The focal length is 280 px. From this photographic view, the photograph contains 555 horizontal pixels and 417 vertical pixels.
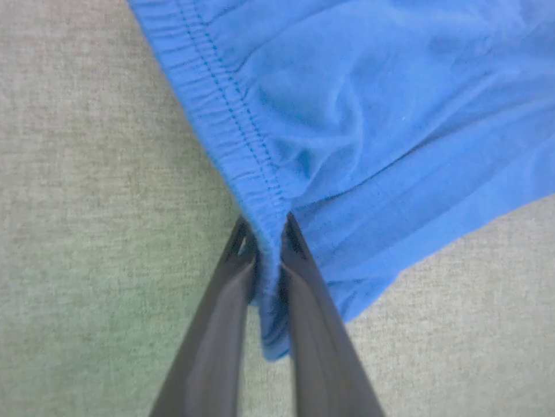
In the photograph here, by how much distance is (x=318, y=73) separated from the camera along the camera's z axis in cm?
10.4

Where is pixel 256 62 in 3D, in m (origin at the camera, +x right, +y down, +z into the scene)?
(-0.008, -0.053, 0.099)

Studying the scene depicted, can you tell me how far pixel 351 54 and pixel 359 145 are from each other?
34 millimetres

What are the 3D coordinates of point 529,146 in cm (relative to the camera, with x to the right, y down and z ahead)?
(12.0, -3.0, 13.9)

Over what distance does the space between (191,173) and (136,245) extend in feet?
0.108

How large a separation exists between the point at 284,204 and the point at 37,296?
0.092m

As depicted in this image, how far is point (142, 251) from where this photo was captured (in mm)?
99

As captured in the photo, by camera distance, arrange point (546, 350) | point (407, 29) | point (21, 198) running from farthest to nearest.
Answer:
point (546, 350) → point (407, 29) → point (21, 198)

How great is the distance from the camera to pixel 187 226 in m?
0.103

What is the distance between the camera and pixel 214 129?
0.093 metres

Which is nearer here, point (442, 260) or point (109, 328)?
point (109, 328)

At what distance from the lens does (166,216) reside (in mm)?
101

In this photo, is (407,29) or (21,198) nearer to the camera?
(21,198)

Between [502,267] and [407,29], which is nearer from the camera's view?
[407,29]

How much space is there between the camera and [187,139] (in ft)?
0.334

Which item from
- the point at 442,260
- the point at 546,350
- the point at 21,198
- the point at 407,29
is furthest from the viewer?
the point at 546,350

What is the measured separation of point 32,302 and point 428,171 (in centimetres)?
16.3

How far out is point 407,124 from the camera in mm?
120

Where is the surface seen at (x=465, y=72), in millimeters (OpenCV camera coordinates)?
(83, -60, 127)

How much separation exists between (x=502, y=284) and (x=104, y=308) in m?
0.182

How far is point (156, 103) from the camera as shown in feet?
0.324

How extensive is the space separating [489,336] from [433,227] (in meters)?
0.073

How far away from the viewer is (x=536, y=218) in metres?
0.152
